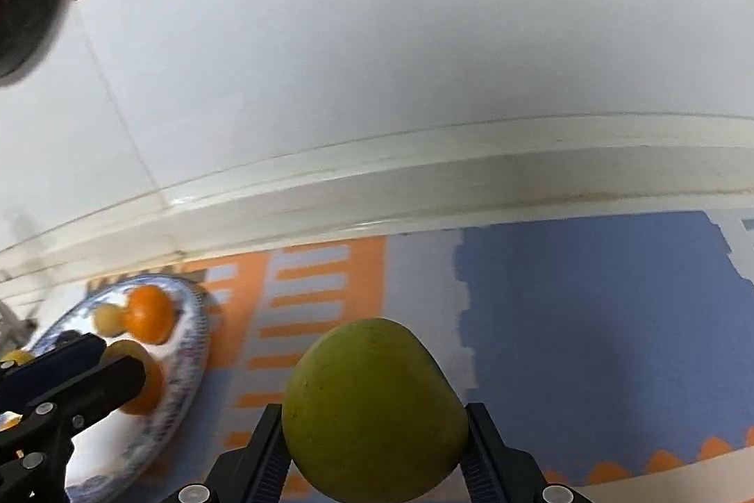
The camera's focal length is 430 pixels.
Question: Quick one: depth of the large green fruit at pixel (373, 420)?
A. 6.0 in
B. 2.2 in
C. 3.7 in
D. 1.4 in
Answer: C

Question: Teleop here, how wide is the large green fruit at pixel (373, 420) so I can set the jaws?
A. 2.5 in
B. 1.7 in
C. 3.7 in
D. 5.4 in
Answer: B

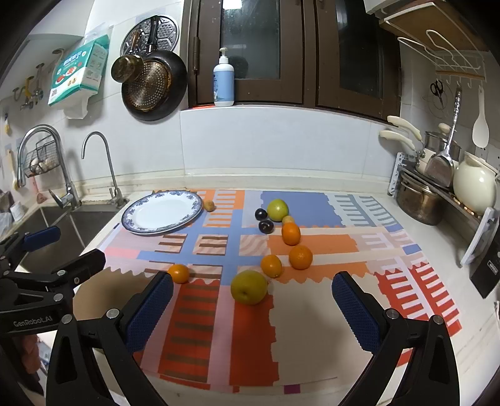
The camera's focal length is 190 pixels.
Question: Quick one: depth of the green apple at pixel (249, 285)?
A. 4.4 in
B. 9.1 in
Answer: B

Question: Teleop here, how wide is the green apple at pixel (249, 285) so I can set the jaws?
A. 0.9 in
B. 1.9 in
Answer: B

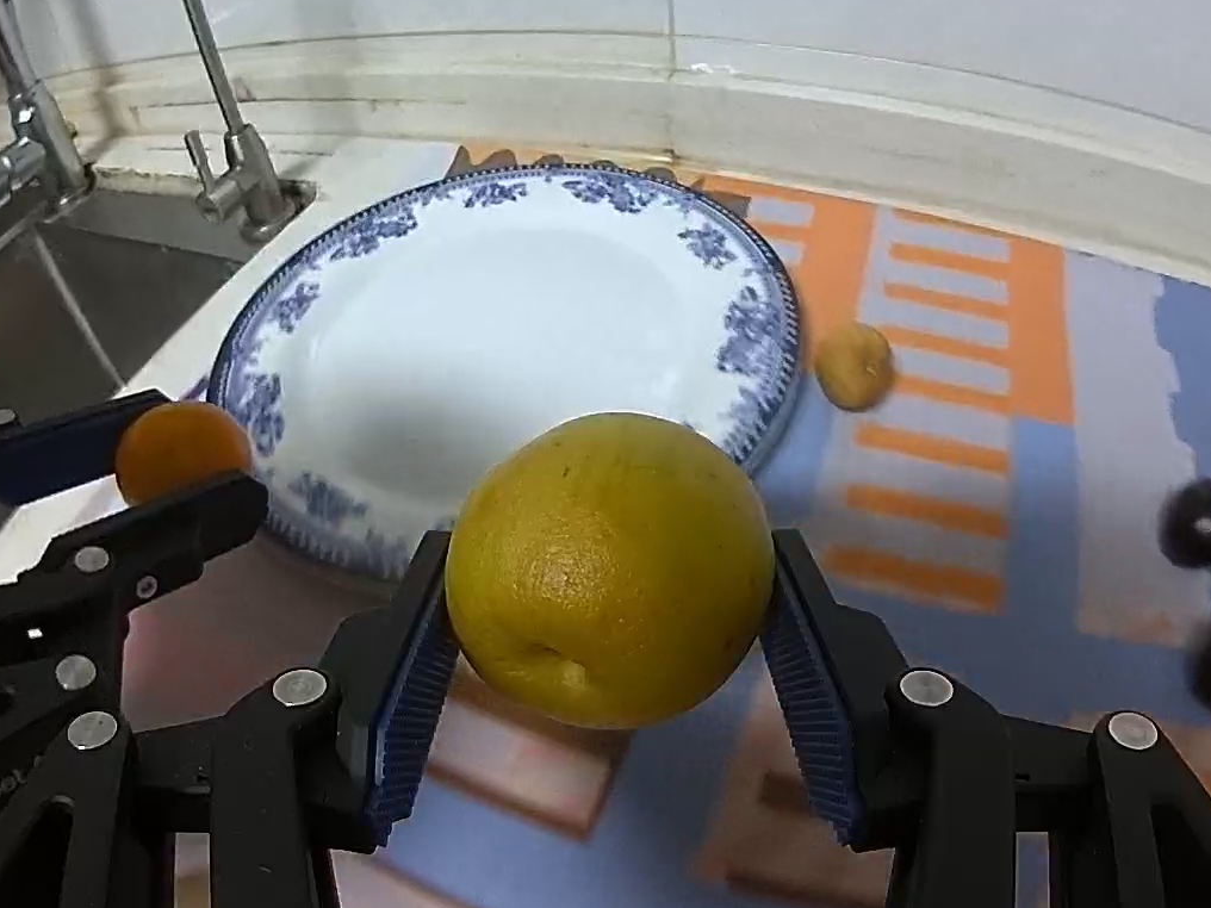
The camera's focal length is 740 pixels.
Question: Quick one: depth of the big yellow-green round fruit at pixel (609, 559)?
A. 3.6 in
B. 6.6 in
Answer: A

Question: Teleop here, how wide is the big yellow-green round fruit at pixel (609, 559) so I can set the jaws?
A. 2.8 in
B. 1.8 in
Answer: B

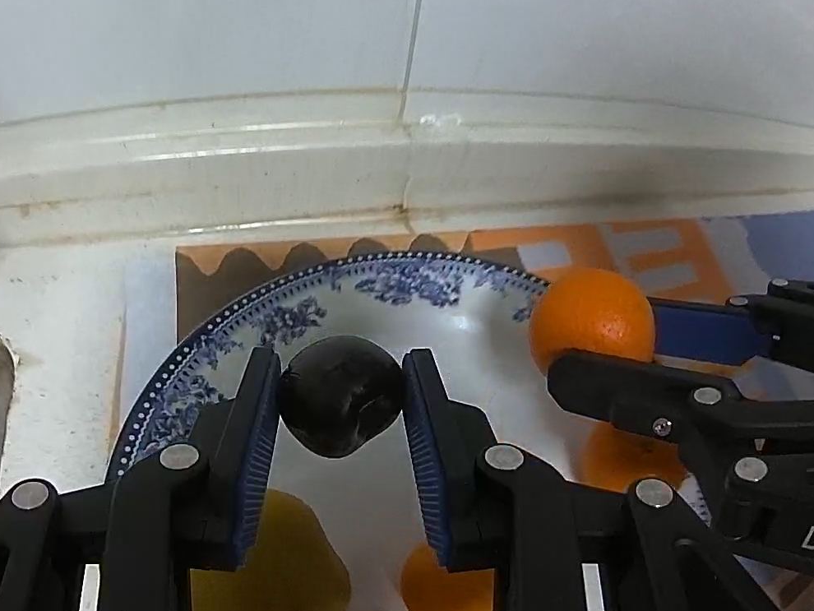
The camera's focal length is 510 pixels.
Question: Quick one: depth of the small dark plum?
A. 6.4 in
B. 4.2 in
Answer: B

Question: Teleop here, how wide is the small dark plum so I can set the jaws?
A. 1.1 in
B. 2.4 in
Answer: A

